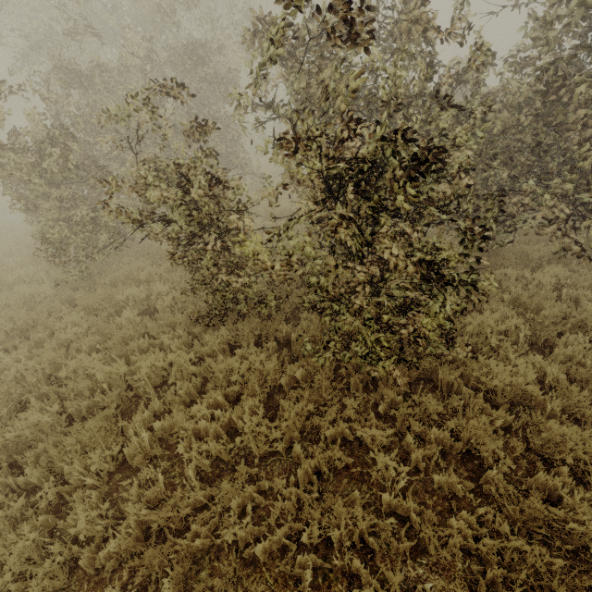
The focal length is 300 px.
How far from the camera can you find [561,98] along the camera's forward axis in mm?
4773

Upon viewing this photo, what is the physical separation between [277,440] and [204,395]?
1340 mm

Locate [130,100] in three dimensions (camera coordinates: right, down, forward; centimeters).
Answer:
(-437, -518, 783)

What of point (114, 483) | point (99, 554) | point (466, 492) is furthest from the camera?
point (114, 483)

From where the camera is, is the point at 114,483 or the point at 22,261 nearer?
the point at 114,483

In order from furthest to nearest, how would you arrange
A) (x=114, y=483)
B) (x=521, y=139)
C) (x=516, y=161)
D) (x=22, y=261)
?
(x=22, y=261)
(x=516, y=161)
(x=521, y=139)
(x=114, y=483)

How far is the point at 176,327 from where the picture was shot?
634 cm

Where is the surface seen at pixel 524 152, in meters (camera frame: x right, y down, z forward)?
(4.87, -3.07, 6.32)

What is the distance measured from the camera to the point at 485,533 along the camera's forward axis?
314 cm

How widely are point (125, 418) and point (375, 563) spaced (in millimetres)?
3936

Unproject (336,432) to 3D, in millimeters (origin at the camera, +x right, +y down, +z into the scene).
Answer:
(551, 1867, 4051)

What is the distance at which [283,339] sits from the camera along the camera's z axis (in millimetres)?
5762

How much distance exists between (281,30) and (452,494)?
4.87 meters

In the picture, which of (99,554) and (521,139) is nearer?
(99,554)

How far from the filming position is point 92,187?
6680 millimetres

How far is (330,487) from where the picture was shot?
3.48 metres

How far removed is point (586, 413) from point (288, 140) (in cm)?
499

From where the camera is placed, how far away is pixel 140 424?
13.9 feet

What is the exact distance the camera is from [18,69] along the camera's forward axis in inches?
262

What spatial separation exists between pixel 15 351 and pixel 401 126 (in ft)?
25.6

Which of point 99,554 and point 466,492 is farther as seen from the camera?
point 466,492

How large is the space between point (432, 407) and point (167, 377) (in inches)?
162

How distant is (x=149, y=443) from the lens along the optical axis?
4148 millimetres
